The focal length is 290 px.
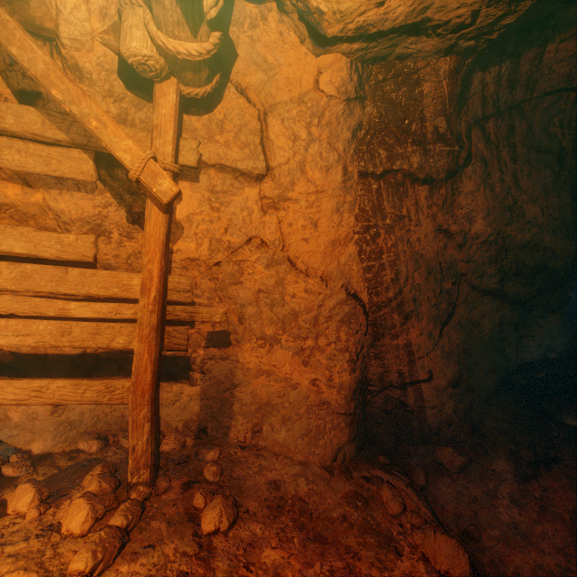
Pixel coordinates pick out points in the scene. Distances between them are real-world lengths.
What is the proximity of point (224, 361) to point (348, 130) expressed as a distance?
303cm

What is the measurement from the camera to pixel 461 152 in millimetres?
3498

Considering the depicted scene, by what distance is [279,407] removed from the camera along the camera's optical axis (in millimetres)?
3363

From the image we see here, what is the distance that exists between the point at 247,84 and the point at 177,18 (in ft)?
4.26

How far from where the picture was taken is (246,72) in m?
2.88

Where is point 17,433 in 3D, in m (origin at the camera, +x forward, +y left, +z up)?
(3.19, 2.99, -1.60)

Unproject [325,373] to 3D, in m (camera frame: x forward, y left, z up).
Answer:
(3.42, -0.43, -1.01)

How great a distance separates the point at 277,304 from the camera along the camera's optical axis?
345 cm

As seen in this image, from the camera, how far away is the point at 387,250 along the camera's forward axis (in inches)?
137

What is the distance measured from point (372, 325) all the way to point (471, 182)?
7.19 feet

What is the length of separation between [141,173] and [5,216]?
5.08 feet

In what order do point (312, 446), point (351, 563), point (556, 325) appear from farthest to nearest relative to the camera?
point (556, 325) → point (312, 446) → point (351, 563)

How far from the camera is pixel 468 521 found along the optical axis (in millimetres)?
2719

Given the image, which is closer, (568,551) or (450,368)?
(568,551)

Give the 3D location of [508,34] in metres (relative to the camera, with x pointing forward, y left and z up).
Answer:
(3.12, -2.37, 2.75)

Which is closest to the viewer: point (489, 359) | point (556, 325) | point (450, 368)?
point (450, 368)

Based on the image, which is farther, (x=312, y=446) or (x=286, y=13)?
(x=312, y=446)

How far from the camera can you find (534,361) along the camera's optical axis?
16.2ft

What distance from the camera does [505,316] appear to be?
4422 millimetres

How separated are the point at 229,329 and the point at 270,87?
8.77 feet

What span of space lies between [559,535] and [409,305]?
2.32 metres

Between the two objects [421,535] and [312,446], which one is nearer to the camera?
[421,535]

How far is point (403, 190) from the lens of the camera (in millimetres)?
3434
